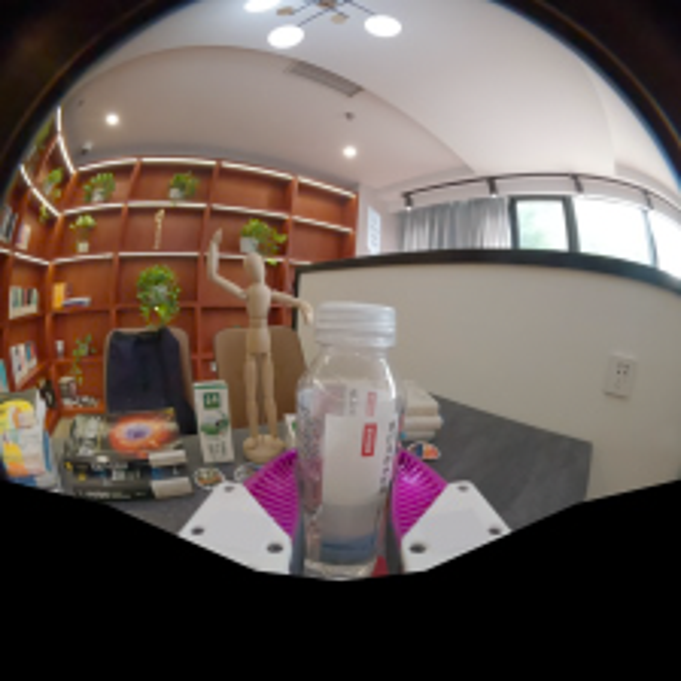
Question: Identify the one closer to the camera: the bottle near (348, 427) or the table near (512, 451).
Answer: bottle

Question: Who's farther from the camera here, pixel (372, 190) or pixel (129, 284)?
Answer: pixel (372, 190)

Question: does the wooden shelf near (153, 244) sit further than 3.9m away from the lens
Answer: no

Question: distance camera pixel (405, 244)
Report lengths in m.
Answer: 3.08

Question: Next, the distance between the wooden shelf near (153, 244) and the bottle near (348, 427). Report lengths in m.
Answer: 2.48

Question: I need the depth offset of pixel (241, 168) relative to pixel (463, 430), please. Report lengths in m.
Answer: 1.42

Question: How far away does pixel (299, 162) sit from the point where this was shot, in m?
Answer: 2.19

